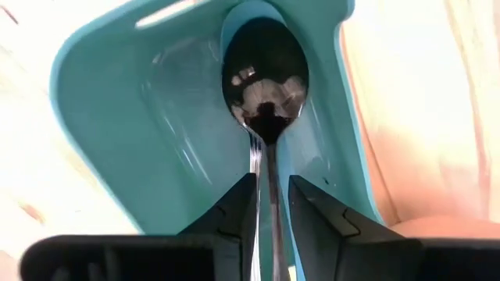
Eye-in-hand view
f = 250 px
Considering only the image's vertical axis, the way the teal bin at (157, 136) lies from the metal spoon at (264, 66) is down.
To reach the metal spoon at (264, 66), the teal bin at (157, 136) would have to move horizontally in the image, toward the right.
